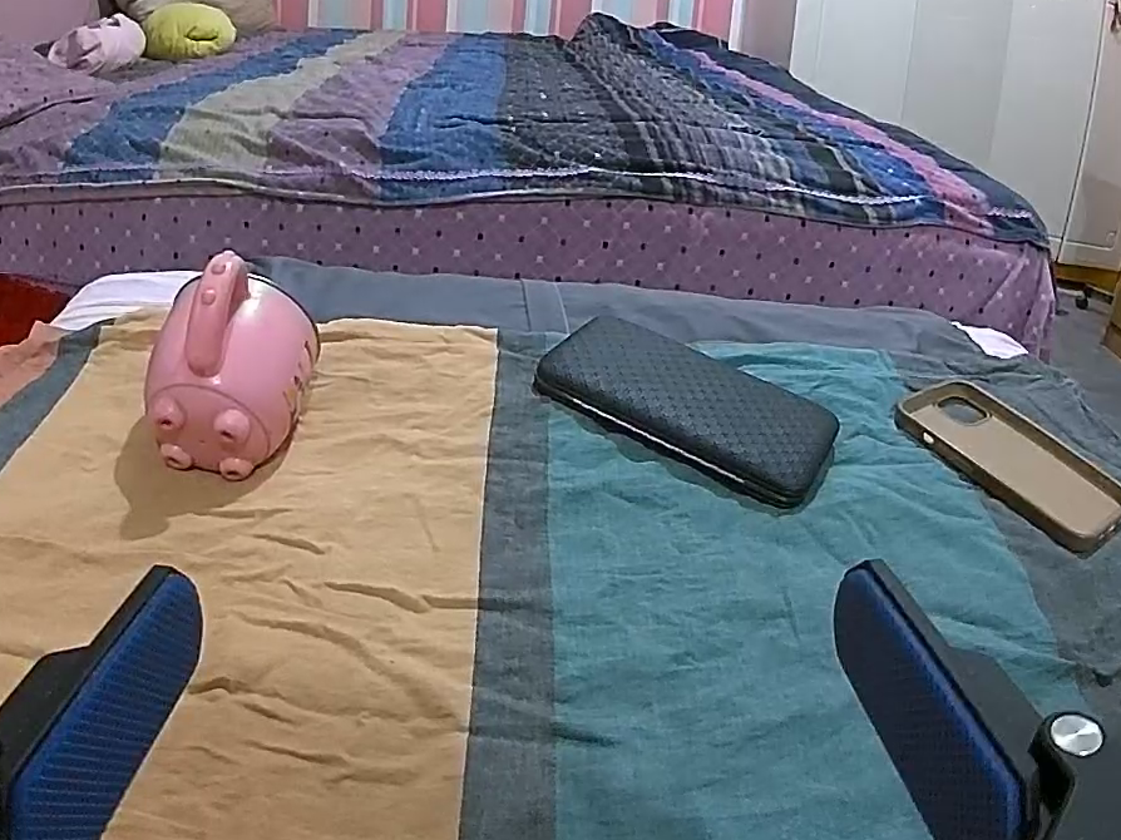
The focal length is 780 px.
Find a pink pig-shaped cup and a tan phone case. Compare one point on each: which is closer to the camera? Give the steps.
Pink pig-shaped cup: at (231, 375), depth ≈ 31.0 cm
Tan phone case: at (1011, 463), depth ≈ 36.4 cm
Compare the depths: 31.0 < 36.4
Closer: pink pig-shaped cup
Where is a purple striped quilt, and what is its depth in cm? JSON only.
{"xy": [488, 137], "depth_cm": 96.0}
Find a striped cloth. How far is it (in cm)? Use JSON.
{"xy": [287, 688], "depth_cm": 23.1}
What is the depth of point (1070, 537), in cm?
30.0
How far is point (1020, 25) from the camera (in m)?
1.970
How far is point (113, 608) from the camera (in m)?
0.249
